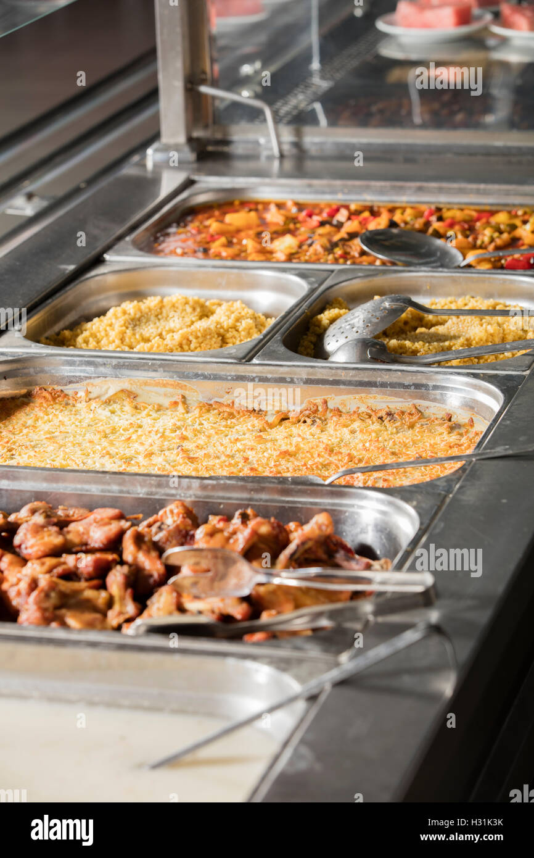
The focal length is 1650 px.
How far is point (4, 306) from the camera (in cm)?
183.7
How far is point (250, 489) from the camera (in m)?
1.423
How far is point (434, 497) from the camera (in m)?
1.389
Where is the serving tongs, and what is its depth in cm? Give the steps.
Pixel: (300, 618)
Opposite edges: (130, 626), (431, 587)
Size in pixels = sqrt((431 - 130)^2 + (626 - 587)^2) = 304 px
True size: about 23.0 cm
Depth = focal length * true size / size in pixels = 1650 * 23.0 / 304 = 124.8 cm
